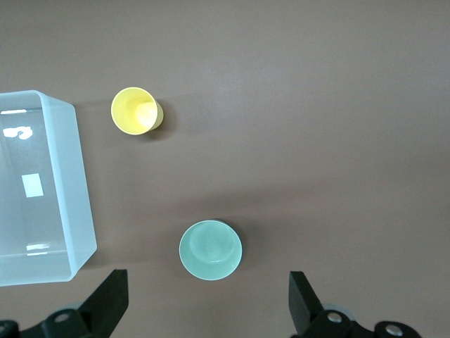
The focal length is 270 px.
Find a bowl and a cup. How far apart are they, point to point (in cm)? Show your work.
Bowl: at (210, 249), depth: about 57.0 cm
Cup: at (135, 110), depth: about 52.4 cm
Gap in the image plane: about 31.4 cm
Depth gap = 57.0 - 52.4 = 4.6 cm
Straight-line distance = sqrt(gap in the image plane^2 + depth gap^2) = sqrt(31.4^2 + 4.6^2) = 31.7 cm
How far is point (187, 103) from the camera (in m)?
0.524
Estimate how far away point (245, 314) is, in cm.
59.3
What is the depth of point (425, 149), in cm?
52.9
